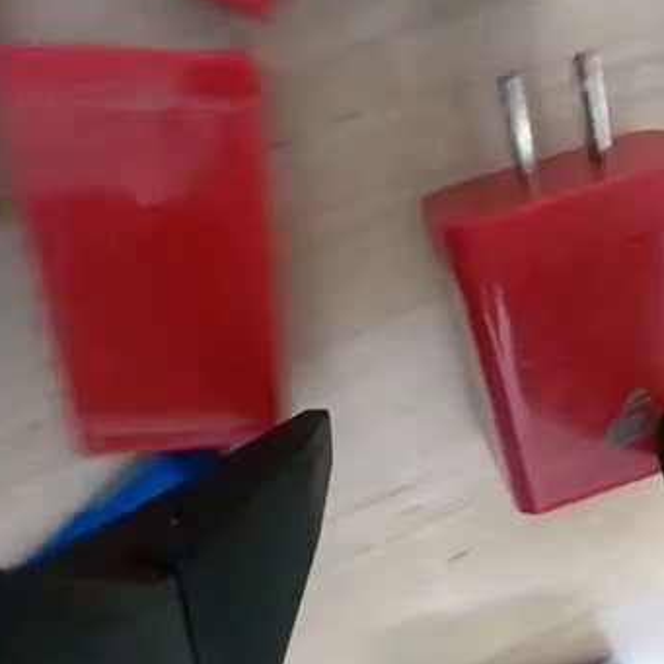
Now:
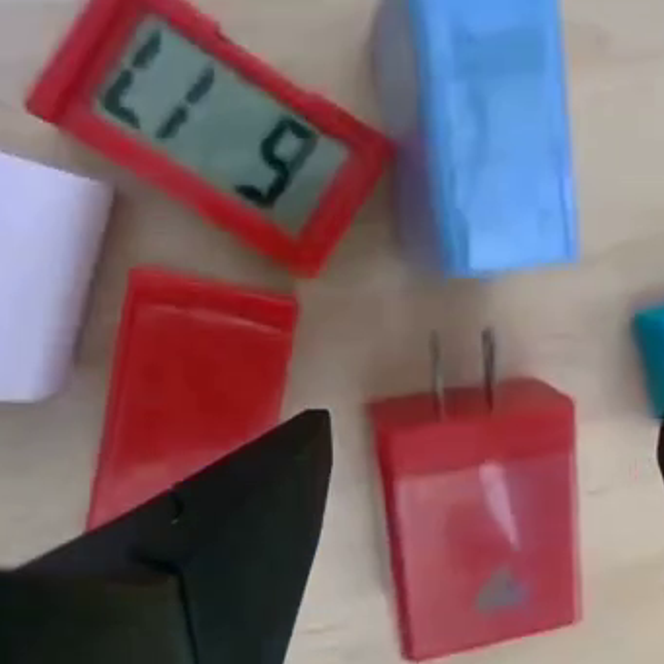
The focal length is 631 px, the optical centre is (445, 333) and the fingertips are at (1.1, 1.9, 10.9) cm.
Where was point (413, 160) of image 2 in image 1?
out of view
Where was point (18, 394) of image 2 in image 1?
out of view
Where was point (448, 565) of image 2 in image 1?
[565, 391]
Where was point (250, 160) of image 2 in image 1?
out of view
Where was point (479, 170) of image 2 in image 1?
out of view
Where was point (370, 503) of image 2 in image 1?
[452, 329]
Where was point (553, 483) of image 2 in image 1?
out of view
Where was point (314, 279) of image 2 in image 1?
[270, 23]
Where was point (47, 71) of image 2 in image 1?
out of view
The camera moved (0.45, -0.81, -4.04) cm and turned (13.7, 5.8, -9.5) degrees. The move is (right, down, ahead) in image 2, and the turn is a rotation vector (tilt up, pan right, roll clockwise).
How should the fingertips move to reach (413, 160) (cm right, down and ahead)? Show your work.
Same point in image 1: out of view, so can't triangulate
Depth by eye ≈ 11.8 cm
Right of the camera = (x − centre x) × depth / focal length = (413 − 445) × 11.8 / 631 = -0.6 cm
Down from the camera = (y − centre y) × depth / focal length = (160 − 333) × 11.8 / 631 = -3.2 cm
Offset = (right, down, depth) − fingertips = (-0.6, -3.2, 11.8) − (1.1, 1.9, 10.9) = (-1.7, -5.1, 0.9) cm
Between the fingers? no
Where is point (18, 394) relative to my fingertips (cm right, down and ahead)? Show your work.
Same point in image 1: out of view, so can't triangulate
Depth by eye ≈ 11.0 cm
Right of the camera = (x − centre x) × depth / focal length = (18 − 445) × 11.0 / 631 = -7.4 cm
Down from the camera = (y − centre y) × depth / focal length = (394 − 333) × 11.0 / 631 = 1.1 cm
Offset = (right, down, depth) − fingertips = (-7.4, 1.1, 11.0) − (1.1, 1.9, 10.9) = (-8.5, -0.8, 0.1) cm
Between the fingers? no
